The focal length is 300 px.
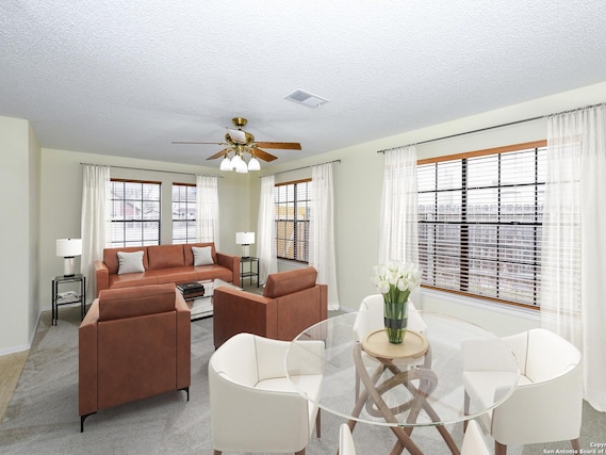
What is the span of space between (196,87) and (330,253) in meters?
3.28

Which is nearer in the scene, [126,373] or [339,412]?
[339,412]

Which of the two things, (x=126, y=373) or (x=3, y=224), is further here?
(x=3, y=224)

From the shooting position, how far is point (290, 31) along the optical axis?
1812mm

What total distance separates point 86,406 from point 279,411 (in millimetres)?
1565

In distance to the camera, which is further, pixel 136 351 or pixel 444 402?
pixel 136 351

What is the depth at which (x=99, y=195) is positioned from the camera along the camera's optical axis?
5.19 m

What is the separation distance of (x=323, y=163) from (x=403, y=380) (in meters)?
3.98

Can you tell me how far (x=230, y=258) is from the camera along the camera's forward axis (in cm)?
571

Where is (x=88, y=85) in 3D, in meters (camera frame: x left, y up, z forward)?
(1.84, 1.22, 2.52)

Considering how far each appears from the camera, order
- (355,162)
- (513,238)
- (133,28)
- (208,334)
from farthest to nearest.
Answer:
(355,162)
(208,334)
(513,238)
(133,28)

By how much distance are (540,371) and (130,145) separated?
215 inches

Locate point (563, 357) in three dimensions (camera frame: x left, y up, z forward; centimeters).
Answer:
(-156, -78, 184)

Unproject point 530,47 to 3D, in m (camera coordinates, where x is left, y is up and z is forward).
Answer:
(-1.50, 1.19, 2.03)

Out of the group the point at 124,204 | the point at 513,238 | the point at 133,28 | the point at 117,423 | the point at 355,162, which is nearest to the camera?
the point at 133,28

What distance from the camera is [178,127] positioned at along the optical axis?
3.68 m

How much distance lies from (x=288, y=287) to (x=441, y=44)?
2415mm

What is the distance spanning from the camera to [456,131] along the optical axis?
11.6 ft

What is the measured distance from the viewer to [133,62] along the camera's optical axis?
7.03 feet

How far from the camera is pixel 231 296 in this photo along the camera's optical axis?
10.4 ft

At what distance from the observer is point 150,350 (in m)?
2.29

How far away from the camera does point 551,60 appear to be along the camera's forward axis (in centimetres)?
220

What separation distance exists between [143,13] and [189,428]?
270cm
